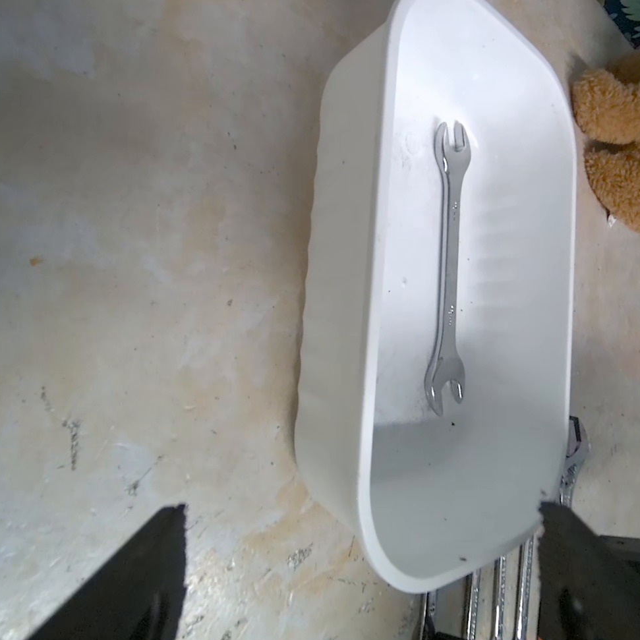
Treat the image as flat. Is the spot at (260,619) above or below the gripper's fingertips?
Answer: Below.
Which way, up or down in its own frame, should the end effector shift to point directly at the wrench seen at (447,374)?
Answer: Down.
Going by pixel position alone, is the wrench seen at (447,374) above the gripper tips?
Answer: Yes.
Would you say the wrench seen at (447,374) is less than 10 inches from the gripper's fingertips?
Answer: Yes.
